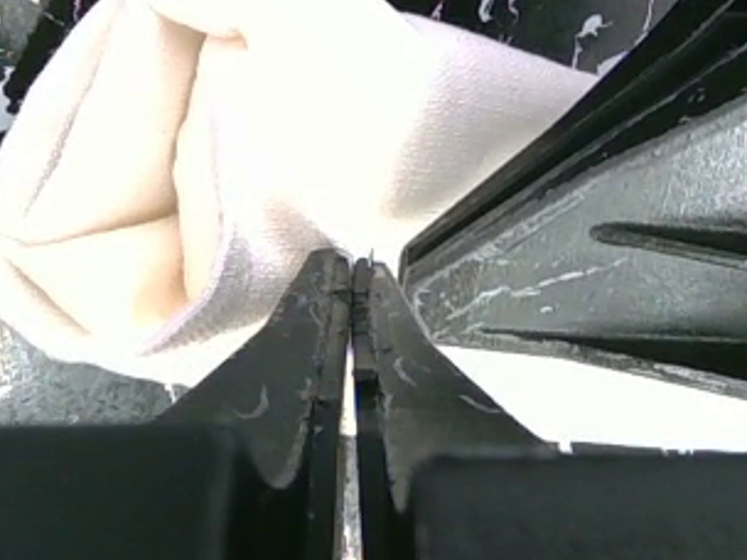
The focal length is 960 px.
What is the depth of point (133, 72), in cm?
15.4
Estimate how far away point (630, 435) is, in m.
0.201
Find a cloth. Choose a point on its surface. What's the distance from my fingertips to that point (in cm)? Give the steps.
Where the fingertips would meet: pixel (357, 283), depth ≈ 14.9 cm
Cloth: pixel (244, 114), depth ≈ 14.6 cm
Forward = object depth - fingertip depth = 14.6 - 14.9 = -0.3 cm
Right of the fingertips ≈ -1.7 cm
Down from the fingertips ≈ -2.6 cm
Distance = sqrt(forward^2 + right^2 + down^2) = sqrt((-0.3)^2 + (-1.7)^2 + (-2.6)^2) = 3.1 cm
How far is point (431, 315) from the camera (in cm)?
15.7
